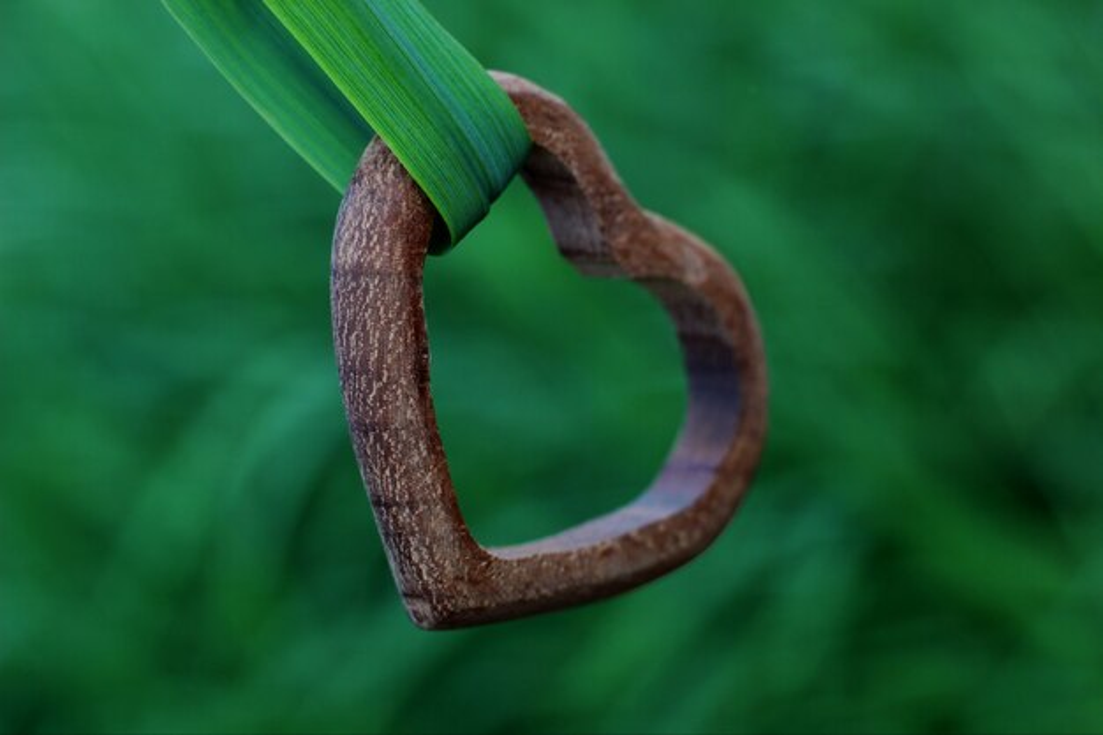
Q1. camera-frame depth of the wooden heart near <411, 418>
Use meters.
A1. 0.191 m.

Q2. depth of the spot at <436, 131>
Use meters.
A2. 0.195 m.

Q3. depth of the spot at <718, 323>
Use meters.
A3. 0.225 m.

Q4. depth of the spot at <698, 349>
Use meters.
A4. 0.231 m.

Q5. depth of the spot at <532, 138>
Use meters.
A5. 0.204 m.

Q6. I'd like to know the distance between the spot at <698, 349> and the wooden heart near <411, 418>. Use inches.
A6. 1.8 in.

